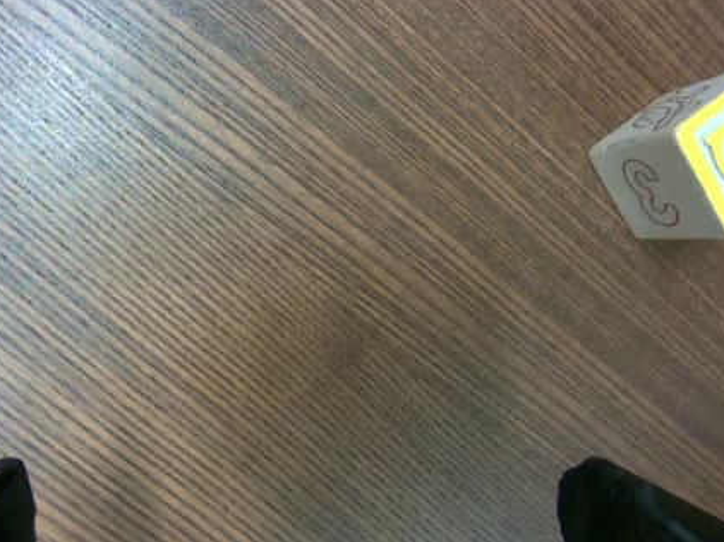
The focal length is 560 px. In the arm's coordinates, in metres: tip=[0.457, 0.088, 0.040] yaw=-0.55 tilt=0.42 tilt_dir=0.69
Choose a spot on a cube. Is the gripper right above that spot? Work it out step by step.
Cube: at (711, 155)
Spot straight below the gripper: (275, 407)
Offset right in the picture ≈ 0.095 m
Offset up in the picture ≈ 0.064 m
Picture right, in the arm's axes = (cos(yaw), sin(yaw)) = (cos(-0.55), sin(-0.55)) = (0.853, -0.523)
Picture up, in the arm's axes = (-sin(yaw), cos(yaw)) = (0.523, 0.853)
Move = offset right * picture right + offset up * picture up = 0.095 * (0.853, -0.523) + 0.064 * (0.523, 0.853) = (0.115, 0.005) m
Target = tip + move = (0.457, 0.088) + (0.115, 0.005) = (0.572, 0.093) m
Distance to move = sqrt(0.115^2 + 0.005^2) = 0.115 m
Lined up (within 0.02 m)? 0.115 >= 0.02, so no
